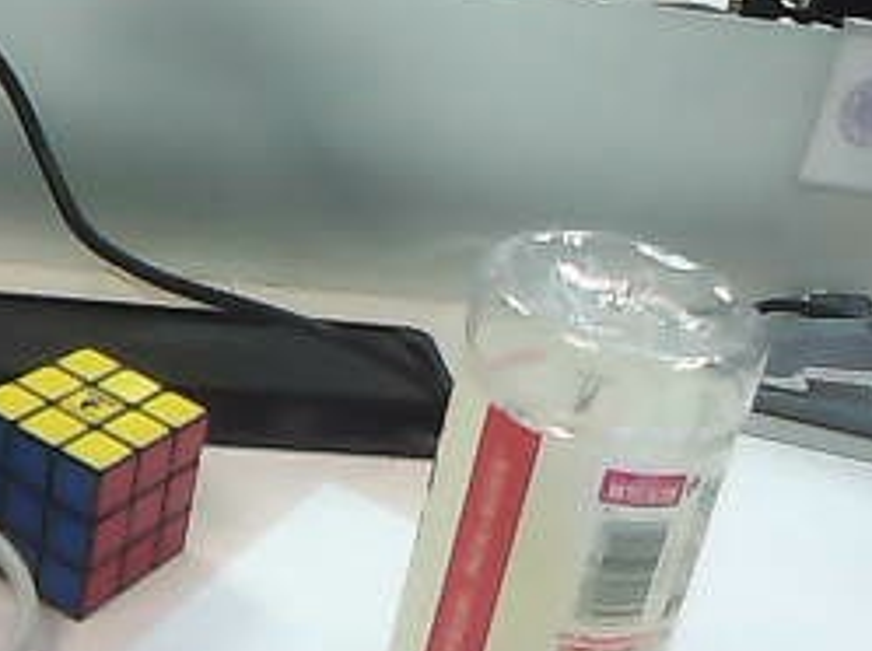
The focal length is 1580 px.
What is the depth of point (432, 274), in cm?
79.5
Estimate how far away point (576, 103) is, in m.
0.768
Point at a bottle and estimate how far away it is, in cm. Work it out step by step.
Pixel: (614, 365)
Edge pixels: (407, 586), (662, 647)
Apparent size = sqrt((662 - 407)^2 + (647 - 586)^2) = 262 px
Real size: about 5.9 cm
Depth = focal length * real size / apparent size = 1580 * 5.9 / 262 = 35.6 cm
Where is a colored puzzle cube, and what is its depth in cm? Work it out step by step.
Pixel: (85, 446)
Edge pixels: (19, 378), (166, 557)
Apparent size = sqrt((166 - 19)^2 + (557 - 378)^2) = 232 px
Real size: about 8.0 cm
Depth = focal length * real size / apparent size = 1580 * 8.0 / 232 = 54.5 cm
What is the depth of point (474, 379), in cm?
34.7
